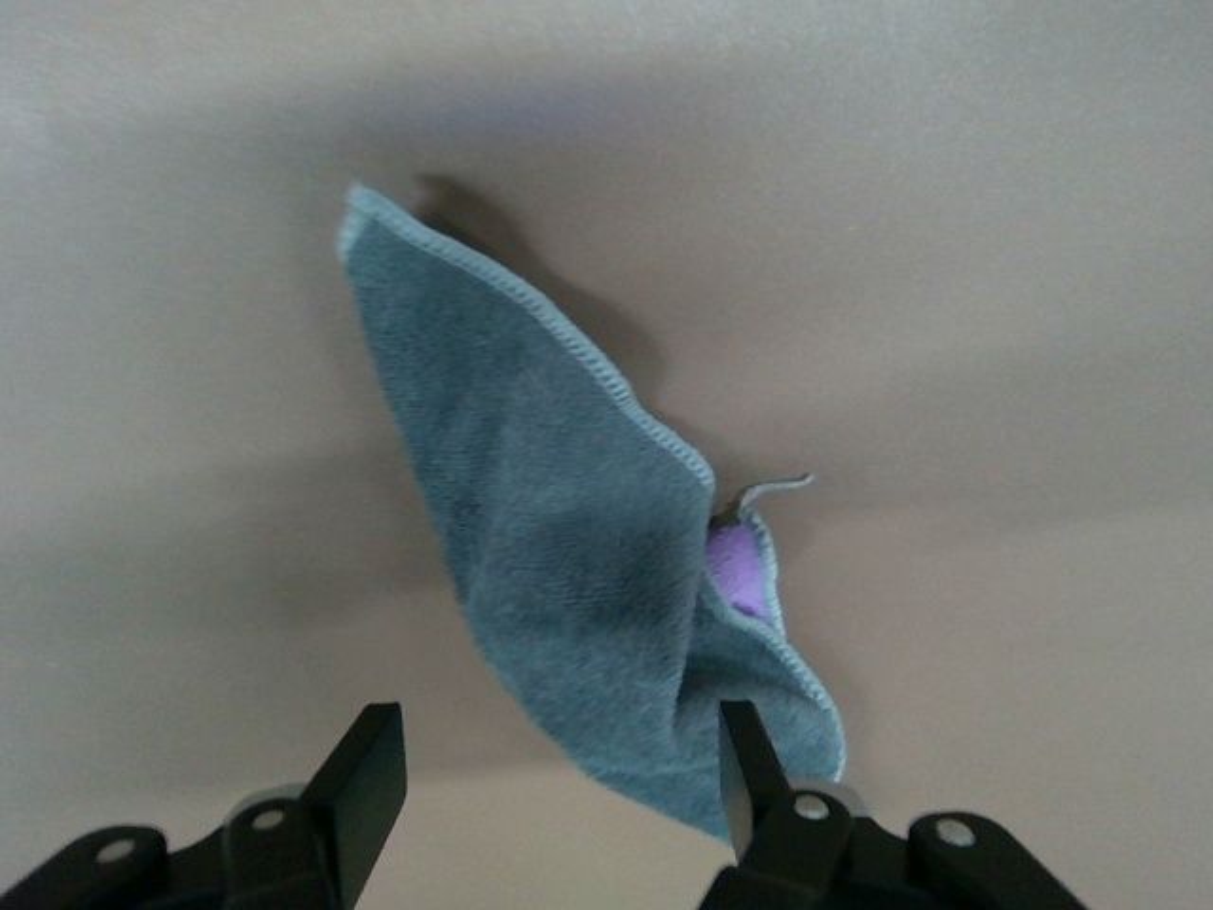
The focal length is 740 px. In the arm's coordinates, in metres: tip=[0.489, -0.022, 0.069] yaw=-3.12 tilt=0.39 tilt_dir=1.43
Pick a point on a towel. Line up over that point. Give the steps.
Towel: pixel (620, 617)
Spot straight below the gripper: (582, 580)
Gap right in the picture ≈ 0.011 m
Gap up in the picture ≈ -0.011 m
Picture right, in the arm's axes = (cos(yaw), sin(yaw)) = (cos(-3.12), sin(-3.12)) = (-1.000, -0.022)
Picture up, in the arm's axes = (-sin(yaw), cos(yaw)) = (0.022, -1.000)
Move = gap right * picture right + gap up * picture up = 0.011 * (-1.000, -0.022) + (-0.011) * (0.022, -1.000) = (-0.011, 0.011) m
Target = tip + move = (0.489, -0.022) + (-0.011, 0.011) = (0.478, -0.011) m
Distance to move = sqrt((-0.011)^2 + 0.011^2) = 0.016 m
Lined up before the move (within 0.02 m)? 0.016 < 0.02, so yes
